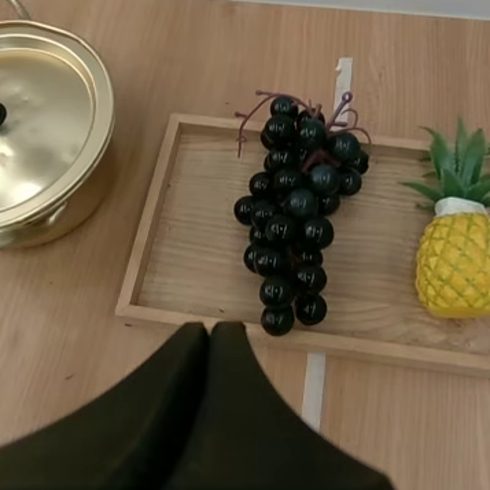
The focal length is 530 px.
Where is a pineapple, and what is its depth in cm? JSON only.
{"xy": [465, 275], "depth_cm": 30.5}
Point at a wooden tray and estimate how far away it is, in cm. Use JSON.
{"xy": [188, 275], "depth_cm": 36.9}
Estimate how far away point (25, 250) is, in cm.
39.1
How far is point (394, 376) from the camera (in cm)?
34.2
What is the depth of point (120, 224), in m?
0.398
